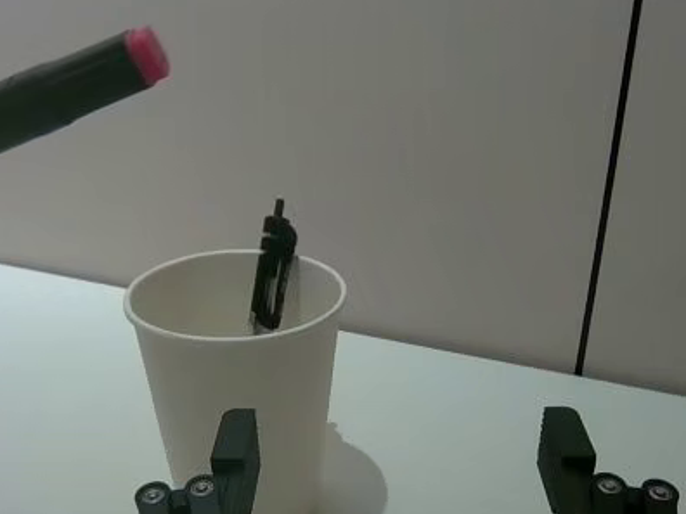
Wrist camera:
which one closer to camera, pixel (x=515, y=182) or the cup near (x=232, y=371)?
Looks like the cup near (x=232, y=371).

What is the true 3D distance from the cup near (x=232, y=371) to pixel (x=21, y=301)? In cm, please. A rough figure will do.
That's roughly 35 cm.

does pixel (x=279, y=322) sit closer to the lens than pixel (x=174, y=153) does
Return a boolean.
True

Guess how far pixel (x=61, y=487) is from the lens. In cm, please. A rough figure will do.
It's roughly 33 cm from the lens.

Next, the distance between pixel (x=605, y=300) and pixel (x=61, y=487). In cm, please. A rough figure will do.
Somewhere around 32 cm.

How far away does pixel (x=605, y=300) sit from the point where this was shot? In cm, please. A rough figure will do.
Estimated at 41 cm.

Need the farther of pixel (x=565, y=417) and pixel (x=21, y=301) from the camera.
I'd go with pixel (x=21, y=301).

